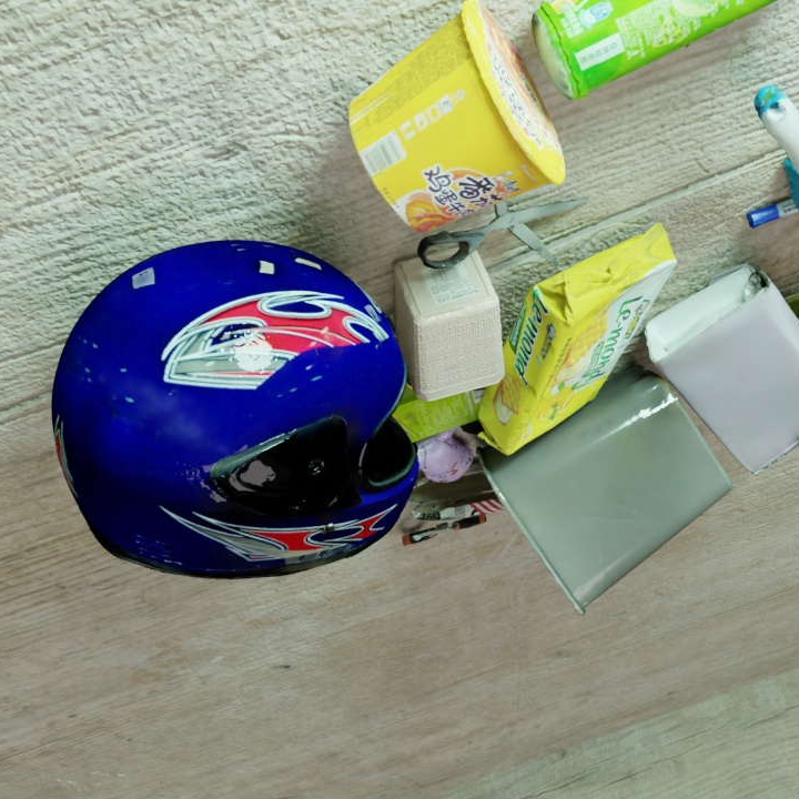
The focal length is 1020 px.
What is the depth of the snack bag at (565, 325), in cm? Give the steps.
Edge pixels: (656, 224), (498, 451)
Actual size: about 27.2 cm
Size in pixels = sqrt((656 - 498)^2 + (451 - 224)^2) = 277 px
Depth = focal length * actual size / size in pixels = 1020 * 27.2 / 277 = 100.2 cm
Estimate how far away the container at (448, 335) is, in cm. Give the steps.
Edge pixels: (418, 257), (418, 398)
Actual size: about 12.9 cm
Size in pixels = 398 - 257 = 141 px
Depth = focal length * actual size / size in pixels = 1020 * 12.9 / 141 = 93.3 cm
